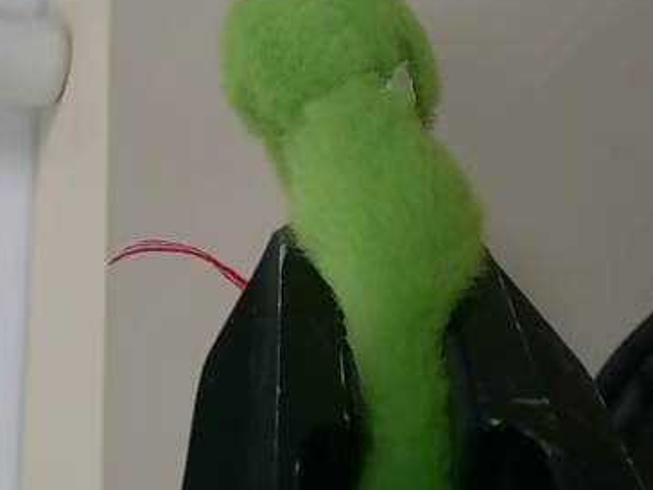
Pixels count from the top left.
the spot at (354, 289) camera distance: 67 mm.
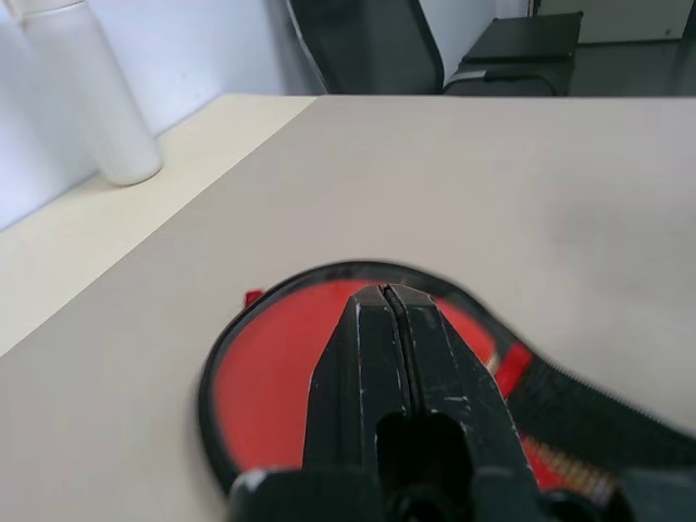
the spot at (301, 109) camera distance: 659 mm.
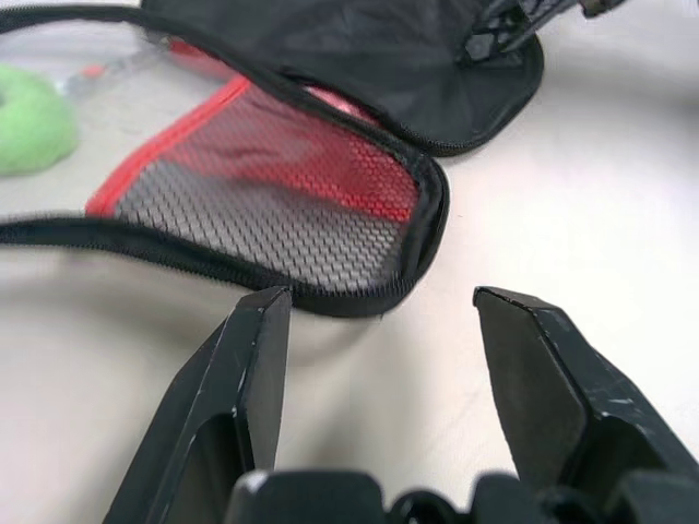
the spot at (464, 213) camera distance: 192 mm.
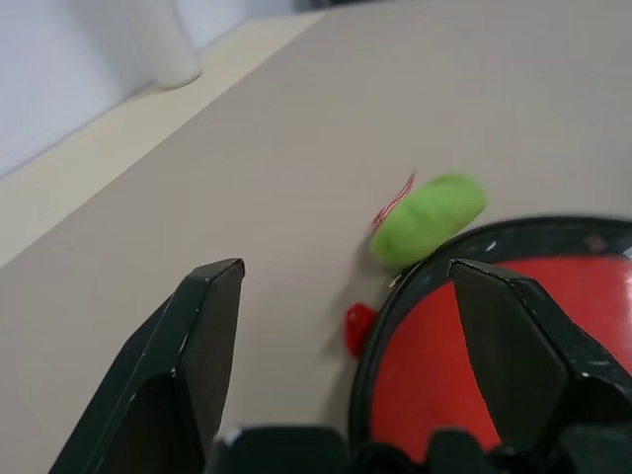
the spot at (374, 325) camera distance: 171 mm.
